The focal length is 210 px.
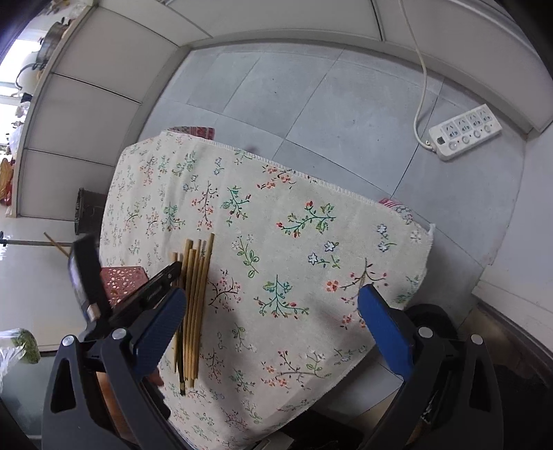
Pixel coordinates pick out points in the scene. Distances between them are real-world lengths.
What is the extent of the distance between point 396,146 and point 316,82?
0.940 feet

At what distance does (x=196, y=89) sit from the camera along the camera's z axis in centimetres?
75.4

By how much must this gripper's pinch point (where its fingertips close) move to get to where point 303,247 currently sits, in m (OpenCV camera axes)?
(0.026, -0.020, 0.060)

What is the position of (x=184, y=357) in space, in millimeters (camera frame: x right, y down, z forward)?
(-127, 183, 245)

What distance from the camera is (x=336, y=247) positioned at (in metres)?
0.174

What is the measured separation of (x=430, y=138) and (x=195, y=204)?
18.05 inches

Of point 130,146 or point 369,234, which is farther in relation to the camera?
point 130,146

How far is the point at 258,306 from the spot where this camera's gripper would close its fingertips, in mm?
95

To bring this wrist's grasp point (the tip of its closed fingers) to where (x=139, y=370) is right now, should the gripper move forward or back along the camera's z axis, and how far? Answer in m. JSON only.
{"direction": "back", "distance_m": 0.077}

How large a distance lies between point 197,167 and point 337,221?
201 mm

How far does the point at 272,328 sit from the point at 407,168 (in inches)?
15.62

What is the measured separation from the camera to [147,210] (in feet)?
1.130

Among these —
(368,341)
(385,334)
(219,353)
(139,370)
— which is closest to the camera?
(139,370)

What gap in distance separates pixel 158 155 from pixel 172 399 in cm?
50.1

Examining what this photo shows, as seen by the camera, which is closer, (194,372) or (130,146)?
(194,372)

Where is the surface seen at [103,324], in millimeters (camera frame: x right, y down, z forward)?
(-149, 84, 128)

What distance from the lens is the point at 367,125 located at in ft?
1.343

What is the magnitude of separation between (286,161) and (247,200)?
0.325 meters

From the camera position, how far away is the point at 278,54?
546 mm

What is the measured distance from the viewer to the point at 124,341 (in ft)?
0.188

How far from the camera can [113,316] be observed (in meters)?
0.138

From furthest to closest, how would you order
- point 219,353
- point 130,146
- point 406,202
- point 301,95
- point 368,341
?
point 301,95 > point 130,146 > point 406,202 > point 219,353 > point 368,341

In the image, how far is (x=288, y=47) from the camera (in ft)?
1.732

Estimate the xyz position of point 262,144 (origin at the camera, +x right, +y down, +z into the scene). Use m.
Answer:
(-0.029, -0.232, 0.551)

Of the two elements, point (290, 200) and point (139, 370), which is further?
point (290, 200)

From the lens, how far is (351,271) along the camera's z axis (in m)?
0.166

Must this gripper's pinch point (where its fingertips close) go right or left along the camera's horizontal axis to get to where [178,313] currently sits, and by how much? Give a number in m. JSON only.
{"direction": "left", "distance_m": 0.049}
